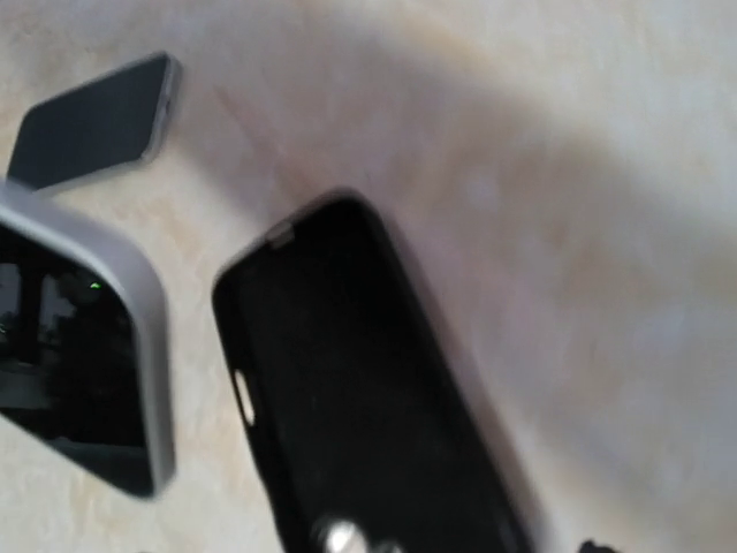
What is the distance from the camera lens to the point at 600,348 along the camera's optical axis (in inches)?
6.54

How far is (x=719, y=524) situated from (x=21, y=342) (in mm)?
172

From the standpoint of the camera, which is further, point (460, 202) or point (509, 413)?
point (460, 202)

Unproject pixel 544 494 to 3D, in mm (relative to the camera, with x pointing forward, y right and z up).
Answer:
(161, 53, -63)

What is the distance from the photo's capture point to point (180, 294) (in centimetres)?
25.4

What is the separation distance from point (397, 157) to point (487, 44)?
0.057 m

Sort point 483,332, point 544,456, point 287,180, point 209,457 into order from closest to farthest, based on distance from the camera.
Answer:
point 544,456
point 483,332
point 209,457
point 287,180

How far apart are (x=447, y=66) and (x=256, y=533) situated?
0.192 meters

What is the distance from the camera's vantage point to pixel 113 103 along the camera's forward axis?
0.314m

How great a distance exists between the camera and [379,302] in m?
0.201

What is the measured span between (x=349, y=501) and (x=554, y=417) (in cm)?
7.2

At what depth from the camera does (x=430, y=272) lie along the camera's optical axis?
20.0 centimetres

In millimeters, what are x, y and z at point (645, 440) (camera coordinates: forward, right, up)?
(152, 79, -46)

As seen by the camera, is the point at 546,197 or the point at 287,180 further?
the point at 287,180

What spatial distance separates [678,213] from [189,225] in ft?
0.663

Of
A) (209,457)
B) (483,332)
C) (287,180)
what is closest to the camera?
(483,332)

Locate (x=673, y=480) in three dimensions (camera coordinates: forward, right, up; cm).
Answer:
(14.6, 8.5, -5.6)

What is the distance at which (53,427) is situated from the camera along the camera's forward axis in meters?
0.115

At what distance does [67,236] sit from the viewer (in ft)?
0.264

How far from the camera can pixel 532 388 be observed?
0.565ft

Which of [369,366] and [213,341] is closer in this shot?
[369,366]

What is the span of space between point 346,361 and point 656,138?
12.8 centimetres

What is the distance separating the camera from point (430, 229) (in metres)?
0.205
